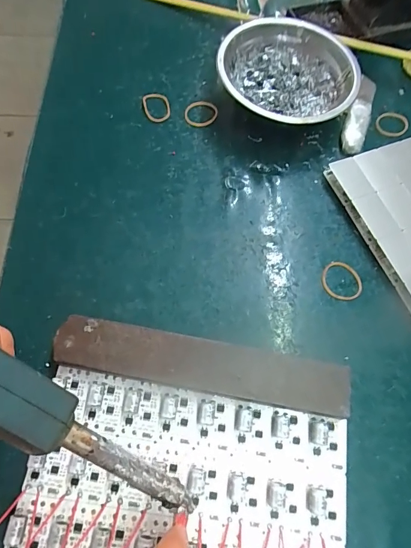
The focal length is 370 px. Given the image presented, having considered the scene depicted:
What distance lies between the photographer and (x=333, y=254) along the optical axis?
11.98 inches

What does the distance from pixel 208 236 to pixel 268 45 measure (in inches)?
7.90

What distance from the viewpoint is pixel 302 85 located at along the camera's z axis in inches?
14.14

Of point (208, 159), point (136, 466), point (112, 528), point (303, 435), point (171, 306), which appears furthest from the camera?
point (208, 159)

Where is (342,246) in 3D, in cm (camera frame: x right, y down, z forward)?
(11.3, -2.2, 30.7)

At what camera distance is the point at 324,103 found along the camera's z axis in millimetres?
351

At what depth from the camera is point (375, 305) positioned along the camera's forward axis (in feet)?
0.957

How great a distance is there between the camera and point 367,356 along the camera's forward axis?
275 mm

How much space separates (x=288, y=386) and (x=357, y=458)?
0.067 meters

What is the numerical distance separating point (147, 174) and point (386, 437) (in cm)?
27.3

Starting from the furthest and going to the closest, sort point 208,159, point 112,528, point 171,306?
point 208,159, point 171,306, point 112,528

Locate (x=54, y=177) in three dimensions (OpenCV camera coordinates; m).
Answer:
(-0.130, -0.083, 0.320)

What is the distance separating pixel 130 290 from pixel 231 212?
10.6 cm

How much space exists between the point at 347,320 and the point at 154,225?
17.1cm

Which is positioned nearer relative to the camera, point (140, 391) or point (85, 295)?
point (140, 391)

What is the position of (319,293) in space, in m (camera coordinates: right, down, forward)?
(0.090, 0.016, 0.293)

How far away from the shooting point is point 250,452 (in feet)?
0.814

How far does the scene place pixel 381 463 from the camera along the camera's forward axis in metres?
0.251

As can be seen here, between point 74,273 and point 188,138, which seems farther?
point 188,138

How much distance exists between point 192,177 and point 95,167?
0.086 meters

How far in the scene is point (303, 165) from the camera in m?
0.335

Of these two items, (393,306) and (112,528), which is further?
(393,306)

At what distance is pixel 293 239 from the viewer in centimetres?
30.8
